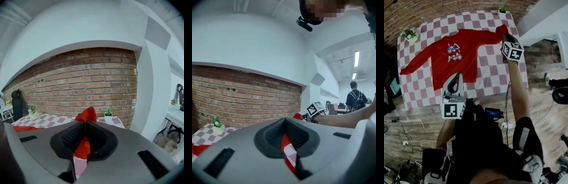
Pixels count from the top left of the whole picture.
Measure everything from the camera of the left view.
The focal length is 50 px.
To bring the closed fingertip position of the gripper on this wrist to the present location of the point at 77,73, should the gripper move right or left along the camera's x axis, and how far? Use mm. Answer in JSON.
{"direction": "left", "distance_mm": 121}

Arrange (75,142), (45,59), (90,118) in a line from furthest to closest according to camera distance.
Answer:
(45,59)
(90,118)
(75,142)

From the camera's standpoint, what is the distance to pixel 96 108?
52.9 centimetres

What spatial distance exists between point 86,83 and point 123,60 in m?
0.429

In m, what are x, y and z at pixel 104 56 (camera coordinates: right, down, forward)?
(0.121, -0.328, 0.459)

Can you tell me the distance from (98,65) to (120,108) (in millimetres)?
467

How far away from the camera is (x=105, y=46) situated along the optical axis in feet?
1.273

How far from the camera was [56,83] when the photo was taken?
500 mm

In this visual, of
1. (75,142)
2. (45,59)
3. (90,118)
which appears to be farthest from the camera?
(45,59)

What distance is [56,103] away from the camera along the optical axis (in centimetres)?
53.2

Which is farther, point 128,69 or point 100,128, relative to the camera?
point 128,69

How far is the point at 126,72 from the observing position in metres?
0.476

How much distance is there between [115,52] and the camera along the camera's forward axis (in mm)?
448

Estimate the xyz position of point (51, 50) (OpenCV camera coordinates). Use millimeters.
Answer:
(-332, -364, 327)

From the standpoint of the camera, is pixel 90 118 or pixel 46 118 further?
pixel 46 118

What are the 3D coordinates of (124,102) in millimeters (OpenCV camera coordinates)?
(331, 102, 516)

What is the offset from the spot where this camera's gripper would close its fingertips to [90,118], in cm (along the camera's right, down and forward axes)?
(1.5, 0.2, 0.9)

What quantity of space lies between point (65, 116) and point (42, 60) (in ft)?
2.436

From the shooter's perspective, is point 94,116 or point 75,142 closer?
point 75,142

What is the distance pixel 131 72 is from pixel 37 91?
3.671ft

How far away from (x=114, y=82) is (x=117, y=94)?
0.410ft

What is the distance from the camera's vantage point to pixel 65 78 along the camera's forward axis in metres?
0.494

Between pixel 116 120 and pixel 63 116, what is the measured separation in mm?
574

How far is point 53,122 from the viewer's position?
41.4 centimetres

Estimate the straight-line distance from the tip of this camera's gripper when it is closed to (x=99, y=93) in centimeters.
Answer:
41.7

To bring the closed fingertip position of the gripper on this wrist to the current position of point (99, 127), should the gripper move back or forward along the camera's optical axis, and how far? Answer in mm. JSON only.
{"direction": "back", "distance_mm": 29}

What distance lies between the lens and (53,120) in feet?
1.451
